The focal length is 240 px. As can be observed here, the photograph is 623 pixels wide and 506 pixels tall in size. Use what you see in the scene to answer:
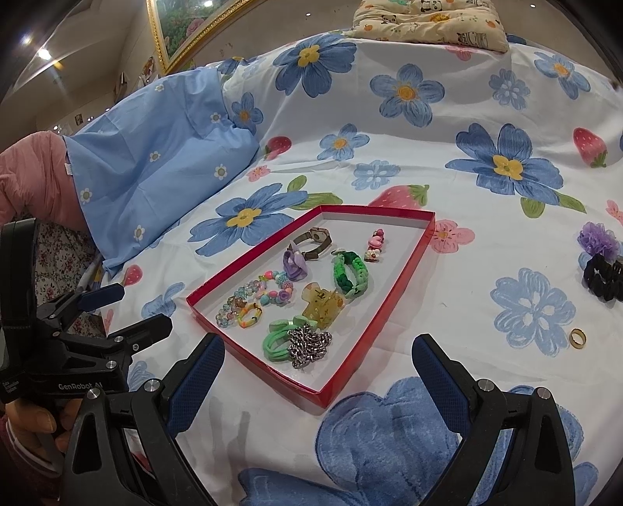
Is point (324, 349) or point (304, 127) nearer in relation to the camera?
point (324, 349)

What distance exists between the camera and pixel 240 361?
202 millimetres

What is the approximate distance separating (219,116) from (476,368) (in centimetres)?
105.7

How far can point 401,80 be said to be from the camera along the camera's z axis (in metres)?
0.43

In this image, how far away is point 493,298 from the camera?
0.20 metres

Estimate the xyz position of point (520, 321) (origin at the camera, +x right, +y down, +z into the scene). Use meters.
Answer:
(0.197, 0.052, 0.165)

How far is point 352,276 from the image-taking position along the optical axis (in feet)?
0.91

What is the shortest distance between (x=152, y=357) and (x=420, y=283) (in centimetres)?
30.7

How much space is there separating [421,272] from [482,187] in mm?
257

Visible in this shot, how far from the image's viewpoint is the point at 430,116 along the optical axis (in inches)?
17.40

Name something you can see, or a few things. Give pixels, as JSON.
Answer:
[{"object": "black scrunchie", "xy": [606, 278]}, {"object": "gold ring", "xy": [577, 338]}, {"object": "purple scrunchie", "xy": [597, 238]}]

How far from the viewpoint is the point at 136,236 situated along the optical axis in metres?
0.54

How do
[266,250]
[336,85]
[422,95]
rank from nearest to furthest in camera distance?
[266,250], [422,95], [336,85]

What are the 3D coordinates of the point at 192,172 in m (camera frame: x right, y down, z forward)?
(-0.388, -0.297, 0.635)

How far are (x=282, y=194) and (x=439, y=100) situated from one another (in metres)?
0.46

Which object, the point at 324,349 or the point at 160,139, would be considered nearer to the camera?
the point at 324,349

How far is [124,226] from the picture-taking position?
0.54 m

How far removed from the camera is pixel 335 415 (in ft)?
0.49
